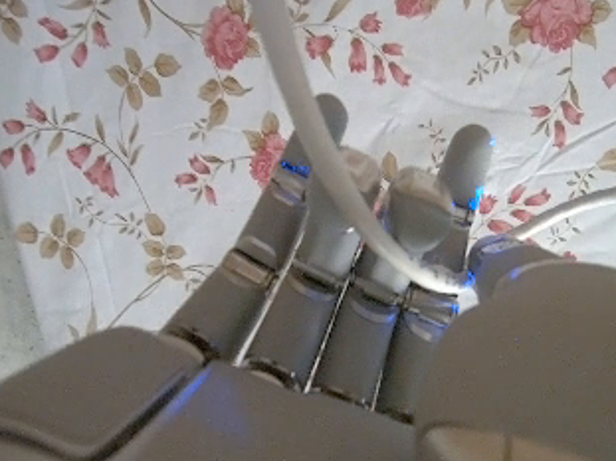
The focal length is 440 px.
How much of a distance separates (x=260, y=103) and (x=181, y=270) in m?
0.179

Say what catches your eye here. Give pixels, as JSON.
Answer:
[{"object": "cable", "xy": [308, 123]}]

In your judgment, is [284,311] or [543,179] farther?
[543,179]

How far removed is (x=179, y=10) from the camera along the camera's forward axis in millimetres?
465

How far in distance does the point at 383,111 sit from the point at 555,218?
19.6 centimetres

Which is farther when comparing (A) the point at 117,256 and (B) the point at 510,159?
(A) the point at 117,256

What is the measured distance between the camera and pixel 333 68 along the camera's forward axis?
445mm

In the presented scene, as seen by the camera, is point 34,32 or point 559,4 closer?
point 559,4

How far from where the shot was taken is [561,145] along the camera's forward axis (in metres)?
0.413

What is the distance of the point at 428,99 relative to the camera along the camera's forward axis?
43.2 cm

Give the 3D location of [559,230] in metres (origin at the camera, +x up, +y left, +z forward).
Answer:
(0.000, -0.250, 0.417)

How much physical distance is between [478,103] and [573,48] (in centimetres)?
9.5

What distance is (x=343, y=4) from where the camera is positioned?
1.443ft

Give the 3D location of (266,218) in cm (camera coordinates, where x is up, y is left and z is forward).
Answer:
(0.2, 1.0, 11.9)

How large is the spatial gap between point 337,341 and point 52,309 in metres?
0.496

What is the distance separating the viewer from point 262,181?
464mm

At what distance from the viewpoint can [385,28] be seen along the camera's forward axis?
435 millimetres

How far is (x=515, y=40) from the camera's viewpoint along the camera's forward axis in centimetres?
41.5
